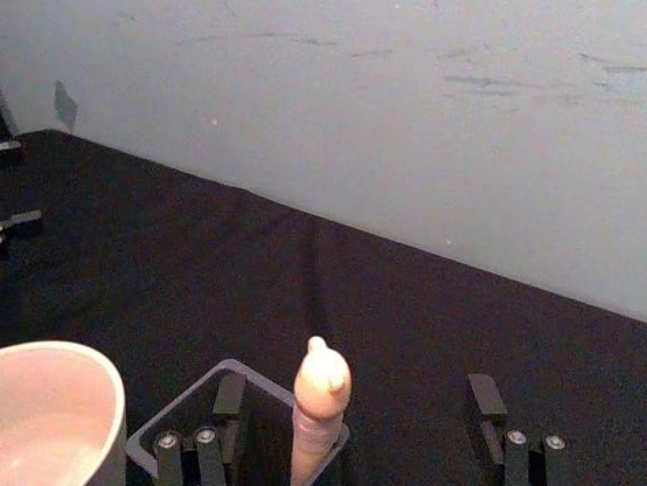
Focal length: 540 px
Depth comparison between the spot at pixel <368, 164> and the spot at pixel <372, 430>: which is farther? Answer in a sentence.

Of the spot at pixel <368, 164> and the spot at pixel <372, 430>, the more remote from the camera is the spot at pixel <368, 164>.

Along the viewing direction, how far away is the spot at pixel <338, 82>? Answer in a sentence.

The depth at the spot at pixel <338, 82> is 46.5 cm.

Tell me how far it is between the spot at pixel <338, 82> and the spot at pixel <313, 17>. Answer in a sentence.

The segment joining the spot at pixel <338, 82> and the spot at pixel <313, 17> has a length of 5.8 cm.

